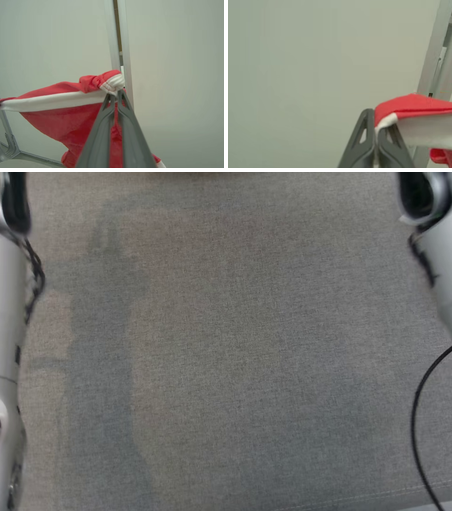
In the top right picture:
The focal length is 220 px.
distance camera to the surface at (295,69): 0.460 m.
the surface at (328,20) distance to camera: 0.429 m.
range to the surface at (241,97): 0.485 m.
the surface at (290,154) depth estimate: 0.516 m.
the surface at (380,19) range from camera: 0.420 m.
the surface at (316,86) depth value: 0.466 m.
